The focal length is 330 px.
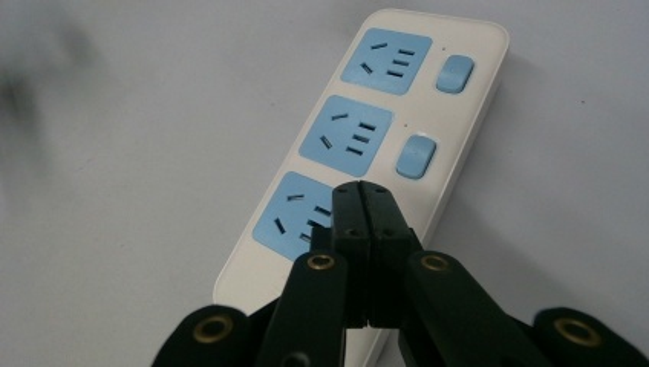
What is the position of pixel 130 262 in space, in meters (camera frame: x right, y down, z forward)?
(-0.114, 0.047, 0.195)

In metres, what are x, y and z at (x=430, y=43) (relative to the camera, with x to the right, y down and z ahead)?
(0.049, -0.064, 0.152)

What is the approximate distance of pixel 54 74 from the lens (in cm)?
30.2

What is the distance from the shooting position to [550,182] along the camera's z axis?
14.2 cm

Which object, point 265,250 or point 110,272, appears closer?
point 265,250

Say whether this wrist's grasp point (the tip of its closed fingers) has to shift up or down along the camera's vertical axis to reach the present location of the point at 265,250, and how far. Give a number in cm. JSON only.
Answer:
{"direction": "down", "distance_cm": 2.1}

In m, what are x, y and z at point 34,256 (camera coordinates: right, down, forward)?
(-0.195, 0.049, 0.222)

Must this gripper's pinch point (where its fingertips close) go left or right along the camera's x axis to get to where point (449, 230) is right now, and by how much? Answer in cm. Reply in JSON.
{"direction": "right", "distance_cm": 4.7}

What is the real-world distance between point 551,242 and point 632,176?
0.042 m

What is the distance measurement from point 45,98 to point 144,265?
0.213 meters

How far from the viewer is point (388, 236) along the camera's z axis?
0.244 feet

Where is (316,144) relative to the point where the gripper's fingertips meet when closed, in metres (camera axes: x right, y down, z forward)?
(-0.012, -0.024, 0.038)

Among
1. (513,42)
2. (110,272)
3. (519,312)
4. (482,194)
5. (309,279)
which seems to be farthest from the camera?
(110,272)

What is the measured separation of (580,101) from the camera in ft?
0.494

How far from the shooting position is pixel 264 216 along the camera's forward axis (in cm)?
14.4

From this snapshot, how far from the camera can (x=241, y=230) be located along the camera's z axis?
179mm

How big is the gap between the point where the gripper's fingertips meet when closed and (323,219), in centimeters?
2.6

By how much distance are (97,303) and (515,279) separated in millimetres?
219

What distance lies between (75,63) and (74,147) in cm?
9.7

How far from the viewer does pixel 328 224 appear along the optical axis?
0.135 m

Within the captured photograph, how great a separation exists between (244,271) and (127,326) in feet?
0.307

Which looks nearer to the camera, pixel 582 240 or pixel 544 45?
pixel 582 240

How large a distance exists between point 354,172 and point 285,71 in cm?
10.6

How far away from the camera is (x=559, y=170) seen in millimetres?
143

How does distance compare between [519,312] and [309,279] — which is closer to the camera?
[309,279]

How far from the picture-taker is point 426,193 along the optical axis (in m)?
0.128

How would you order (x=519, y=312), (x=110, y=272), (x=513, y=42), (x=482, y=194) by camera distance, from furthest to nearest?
(x=110, y=272) → (x=513, y=42) → (x=482, y=194) → (x=519, y=312)
